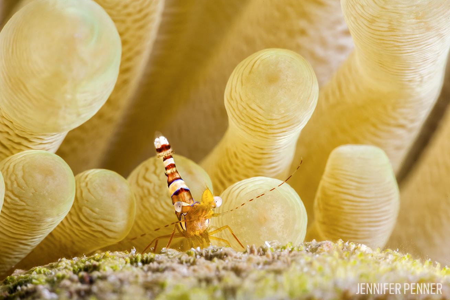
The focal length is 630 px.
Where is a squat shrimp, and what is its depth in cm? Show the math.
Location: (191, 207)
Edge pixels: (155, 139), (228, 245)
Size in the image = √((228 − 155)² + (245 − 139)²) = 129 px
Actual size ≈ 1.3 cm
Distance = focal length × actual size ÷ size in the image = 630 × 1.3 ÷ 129 = 6.3 cm
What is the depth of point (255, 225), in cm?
5.3
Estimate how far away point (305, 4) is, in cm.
6.7
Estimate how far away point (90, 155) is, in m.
0.068
